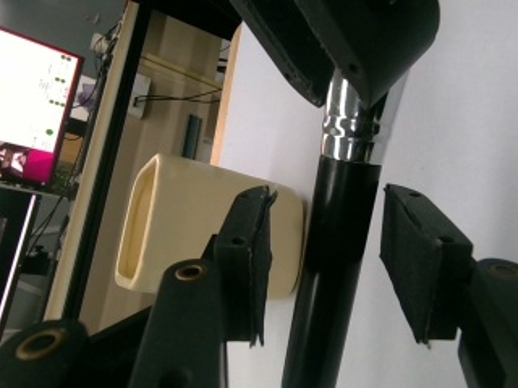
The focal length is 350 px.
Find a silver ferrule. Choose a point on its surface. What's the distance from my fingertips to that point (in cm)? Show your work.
Where the fingertips would meet: at (322, 217), depth ≈ 11.4 cm
Silver ferrule: at (355, 141), depth ≈ 8.7 cm
Forward = object depth − fingertip depth = 8.7 − 11.4 = -2.7 cm
Right of the fingertips ≈ 0.6 cm
Down from the fingertips ≈ -2.0 cm
Straight-line distance = √(forward² + right² + down²) = √((-2.7)² + 0.6² + (-2.0)²) = 3.4 cm
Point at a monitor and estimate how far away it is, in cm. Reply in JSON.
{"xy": [15, 99], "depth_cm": 142.2}
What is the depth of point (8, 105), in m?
1.411
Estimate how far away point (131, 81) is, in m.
1.105
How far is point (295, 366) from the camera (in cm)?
10.1
